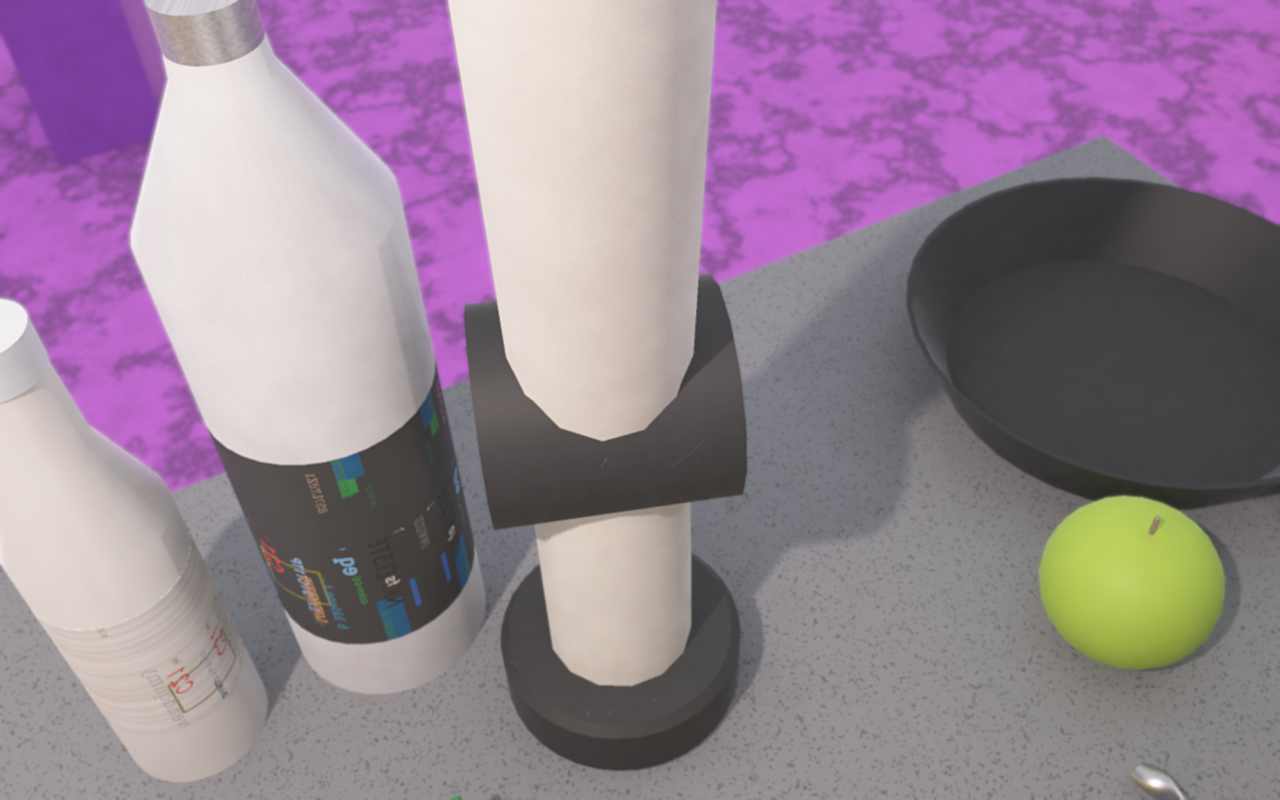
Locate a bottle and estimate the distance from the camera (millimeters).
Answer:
(117, 576), 417 millimeters

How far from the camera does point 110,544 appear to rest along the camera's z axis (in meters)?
0.413

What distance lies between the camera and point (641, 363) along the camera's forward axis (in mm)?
352

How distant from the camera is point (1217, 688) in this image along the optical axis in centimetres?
52.7

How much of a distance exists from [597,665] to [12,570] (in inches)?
8.52

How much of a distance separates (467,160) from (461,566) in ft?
6.607

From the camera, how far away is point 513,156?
0.931 ft

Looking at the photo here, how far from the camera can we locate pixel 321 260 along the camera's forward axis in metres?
0.375

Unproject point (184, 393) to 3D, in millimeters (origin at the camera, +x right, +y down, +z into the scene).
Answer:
(-751, -11, 1996)

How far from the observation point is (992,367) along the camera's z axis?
0.663 m

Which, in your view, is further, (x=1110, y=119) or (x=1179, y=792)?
(x=1110, y=119)

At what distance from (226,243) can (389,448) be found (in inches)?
4.07

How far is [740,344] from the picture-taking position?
2.259 feet

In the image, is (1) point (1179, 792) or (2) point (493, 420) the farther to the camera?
(1) point (1179, 792)

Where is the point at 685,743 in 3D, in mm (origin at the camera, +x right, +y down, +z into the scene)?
(19, 143, 503)

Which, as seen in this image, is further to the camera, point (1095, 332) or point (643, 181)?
point (1095, 332)

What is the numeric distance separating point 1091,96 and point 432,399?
2395mm

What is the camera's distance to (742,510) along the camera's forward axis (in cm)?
60.4
